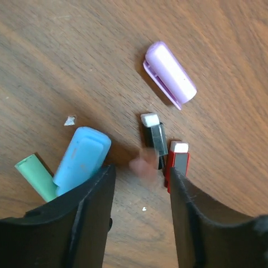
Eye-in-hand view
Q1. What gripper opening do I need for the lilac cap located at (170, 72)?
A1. 19 mm

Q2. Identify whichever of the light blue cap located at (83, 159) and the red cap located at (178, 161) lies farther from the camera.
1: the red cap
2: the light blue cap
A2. 1

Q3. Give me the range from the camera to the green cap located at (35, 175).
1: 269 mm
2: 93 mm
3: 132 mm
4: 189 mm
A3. 3

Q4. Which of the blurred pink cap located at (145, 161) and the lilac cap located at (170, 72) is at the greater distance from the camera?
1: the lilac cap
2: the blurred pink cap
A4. 2

